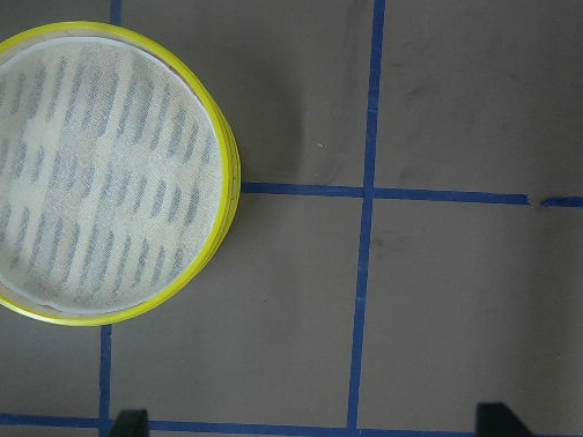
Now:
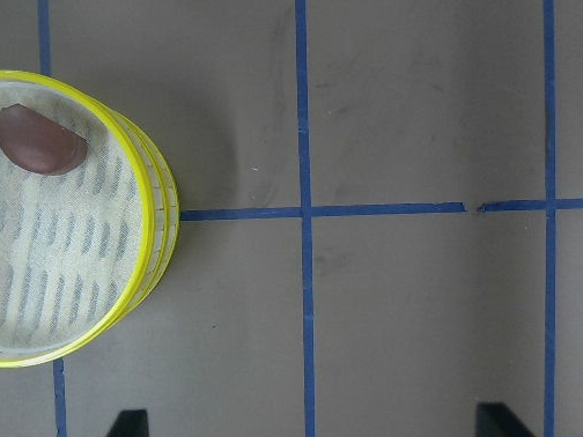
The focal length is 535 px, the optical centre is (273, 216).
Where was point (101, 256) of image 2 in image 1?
[170, 221]
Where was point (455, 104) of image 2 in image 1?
[528, 95]
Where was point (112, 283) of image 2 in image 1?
[179, 250]
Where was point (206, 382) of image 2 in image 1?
[253, 355]
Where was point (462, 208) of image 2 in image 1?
[525, 201]
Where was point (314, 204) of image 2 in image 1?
[377, 185]
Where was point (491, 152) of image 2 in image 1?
[560, 146]
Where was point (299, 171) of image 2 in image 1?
[364, 151]
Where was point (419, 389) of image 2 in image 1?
[465, 378]
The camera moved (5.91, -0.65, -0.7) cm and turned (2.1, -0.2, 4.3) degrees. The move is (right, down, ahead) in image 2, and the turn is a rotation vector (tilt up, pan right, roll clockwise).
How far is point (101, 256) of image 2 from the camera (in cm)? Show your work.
In image 1: (170, 221)
Lens distortion: small
Without the rotation = (170, 221) rotated by (-2.1, 0.2, -4.3) degrees = (173, 248)
Parallax in x = 173 − 101 = 72 px
Pixels from centre = 173 − 273 = -100 px
Depth = (focal length × move right − pixels from centre × move ahead) ÷ parallax = (535 × 5.91 − (-100) × (-0.7)) ÷ 72 = (3161.85 − 70) ÷ 72 = 3091.85 ÷ 72 = 42.9 cm
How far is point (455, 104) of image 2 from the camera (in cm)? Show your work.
In image 1: (528, 95)
Lens distortion: small
Without the rotation = (528, 95) rotated by (-2.1, 0.2, -4.3) degrees = (519, 97)
Parallax in x = 519 − 455 = 64 px
Pixels from centre = 519 − 273 = 246 px
Depth = (focal length × move right − pixels from centre × move ahead) ÷ parallax = (535 × 5.91 − 246 × (-0.7)) ÷ 64 = (3161.85 − (-172.2)) ÷ 64 = 3334.05 ÷ 64 = 52.1 cm
